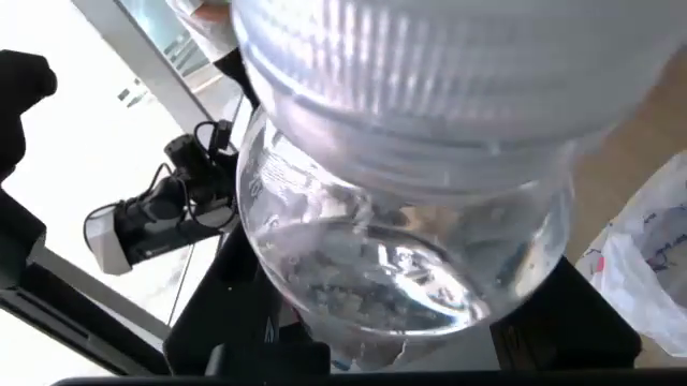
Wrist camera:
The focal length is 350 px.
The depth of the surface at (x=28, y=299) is 32.5 centimetres.
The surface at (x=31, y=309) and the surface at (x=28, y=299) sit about 1.3 centimetres from each other.
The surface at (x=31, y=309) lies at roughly 33.1 centimetres from the camera.
